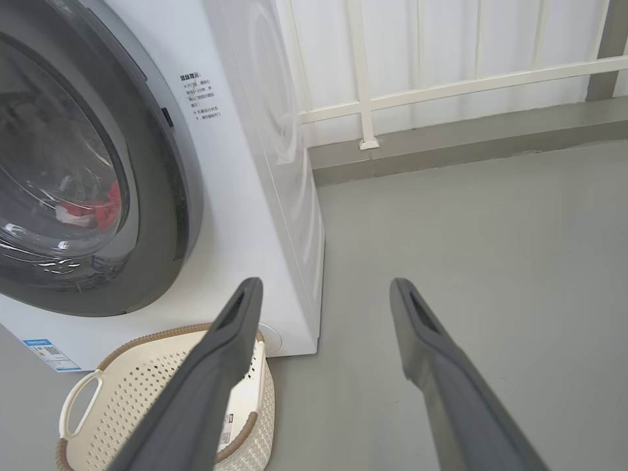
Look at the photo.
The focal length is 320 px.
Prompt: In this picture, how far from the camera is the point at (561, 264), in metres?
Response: 0.659 metres

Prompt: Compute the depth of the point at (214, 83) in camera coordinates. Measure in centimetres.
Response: 33.4 centimetres

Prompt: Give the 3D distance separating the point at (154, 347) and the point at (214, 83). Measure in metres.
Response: 0.461 metres

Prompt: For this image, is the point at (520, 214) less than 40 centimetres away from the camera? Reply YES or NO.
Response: NO

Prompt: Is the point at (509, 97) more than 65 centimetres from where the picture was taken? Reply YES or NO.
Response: YES

